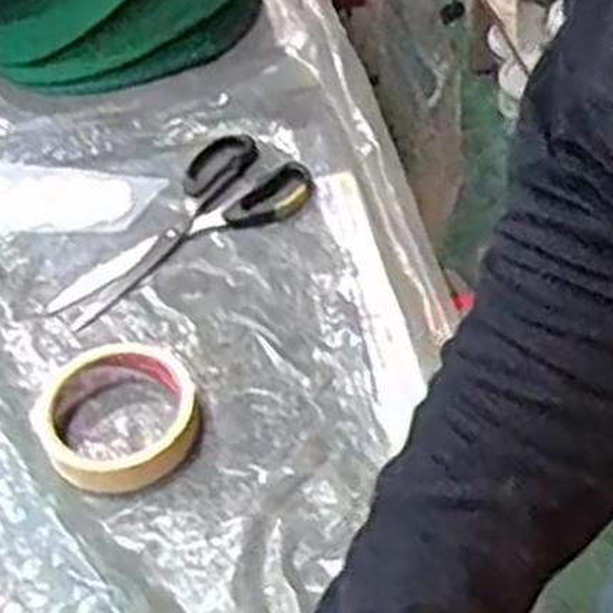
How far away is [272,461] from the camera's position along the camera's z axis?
624mm

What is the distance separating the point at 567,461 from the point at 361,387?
0.27 meters

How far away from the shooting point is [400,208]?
0.74 metres

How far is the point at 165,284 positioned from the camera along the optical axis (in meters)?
0.74

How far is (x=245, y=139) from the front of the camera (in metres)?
0.82

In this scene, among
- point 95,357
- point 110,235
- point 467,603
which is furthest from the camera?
point 110,235

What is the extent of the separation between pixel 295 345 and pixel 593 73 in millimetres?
345

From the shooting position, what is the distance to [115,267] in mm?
742

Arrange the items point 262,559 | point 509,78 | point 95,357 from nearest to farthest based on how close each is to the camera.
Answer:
point 262,559, point 95,357, point 509,78

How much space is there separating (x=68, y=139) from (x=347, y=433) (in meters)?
0.37

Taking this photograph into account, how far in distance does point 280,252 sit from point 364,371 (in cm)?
12.3

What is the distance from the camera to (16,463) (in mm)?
642

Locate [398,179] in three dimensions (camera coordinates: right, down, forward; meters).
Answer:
(0.065, -0.089, 0.758)

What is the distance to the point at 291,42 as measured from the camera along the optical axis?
0.91 metres

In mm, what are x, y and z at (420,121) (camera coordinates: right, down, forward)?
(121, -197, 1152)

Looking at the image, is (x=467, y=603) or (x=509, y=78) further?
(x=509, y=78)

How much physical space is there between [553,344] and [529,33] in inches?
64.80

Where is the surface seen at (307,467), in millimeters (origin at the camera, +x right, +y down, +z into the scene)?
(0, 93, 621)

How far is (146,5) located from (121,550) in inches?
18.67

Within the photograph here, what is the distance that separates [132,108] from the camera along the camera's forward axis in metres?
0.88

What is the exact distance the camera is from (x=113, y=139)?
33.50 inches

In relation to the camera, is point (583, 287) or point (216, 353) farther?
point (216, 353)

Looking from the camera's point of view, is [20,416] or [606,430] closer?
[606,430]
